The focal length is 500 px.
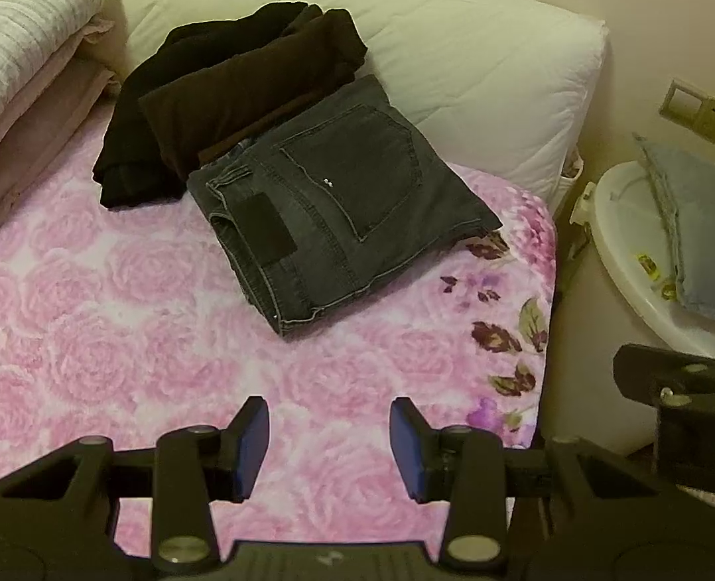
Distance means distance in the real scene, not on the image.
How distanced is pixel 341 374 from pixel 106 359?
1.051 feet

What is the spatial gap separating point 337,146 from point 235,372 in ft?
1.118

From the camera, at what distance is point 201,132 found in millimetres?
678

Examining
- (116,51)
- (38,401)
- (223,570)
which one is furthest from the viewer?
(116,51)

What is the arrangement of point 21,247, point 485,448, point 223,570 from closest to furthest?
point 223,570, point 485,448, point 21,247

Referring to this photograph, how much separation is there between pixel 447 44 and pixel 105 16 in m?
0.726

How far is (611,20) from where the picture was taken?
2.589 feet

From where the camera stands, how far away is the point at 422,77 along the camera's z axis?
2.597 ft

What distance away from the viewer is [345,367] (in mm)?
619

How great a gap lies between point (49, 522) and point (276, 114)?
2.347 ft

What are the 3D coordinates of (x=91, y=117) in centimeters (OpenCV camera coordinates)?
(-58.1, -38.3, 92.8)

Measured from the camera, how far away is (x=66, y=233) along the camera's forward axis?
2.390 feet

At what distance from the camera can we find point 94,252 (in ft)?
2.335

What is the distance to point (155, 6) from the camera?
0.827 m

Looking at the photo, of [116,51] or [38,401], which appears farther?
[116,51]

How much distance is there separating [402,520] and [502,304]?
33.4 cm

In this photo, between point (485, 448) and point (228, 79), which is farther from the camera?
point (228, 79)

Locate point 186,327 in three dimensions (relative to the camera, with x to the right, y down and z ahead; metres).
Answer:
(-0.234, 0.051, 0.648)

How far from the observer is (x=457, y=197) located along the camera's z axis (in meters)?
0.706

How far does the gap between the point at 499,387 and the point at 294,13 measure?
2.144 feet

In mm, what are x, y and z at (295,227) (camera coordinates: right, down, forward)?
(-78, -79, 618)

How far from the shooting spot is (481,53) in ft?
2.491

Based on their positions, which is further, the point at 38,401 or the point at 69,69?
the point at 69,69
